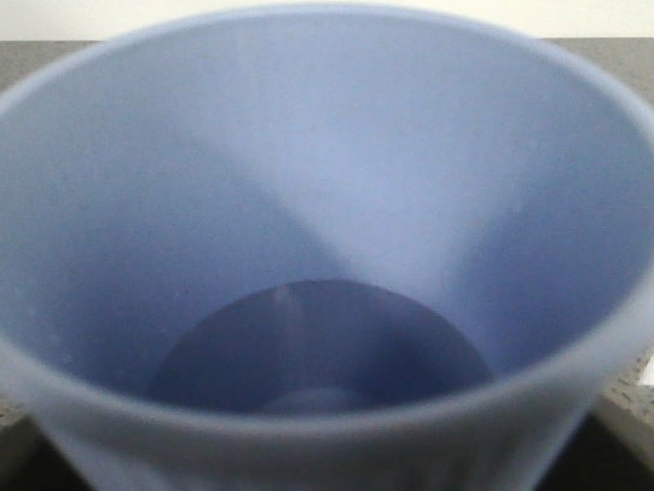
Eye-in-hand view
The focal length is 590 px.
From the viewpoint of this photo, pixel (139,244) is 10.3 centimeters away.
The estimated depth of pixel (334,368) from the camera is 13.6 centimeters.
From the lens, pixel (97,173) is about 9.2 centimeters away.
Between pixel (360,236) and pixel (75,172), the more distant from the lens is pixel (360,236).
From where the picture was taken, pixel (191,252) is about 11.3 centimeters away.
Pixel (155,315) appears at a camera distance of 11.1 centimeters.
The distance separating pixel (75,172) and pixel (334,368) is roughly 7.3 centimeters.
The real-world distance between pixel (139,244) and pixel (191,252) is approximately 1.2 centimeters.
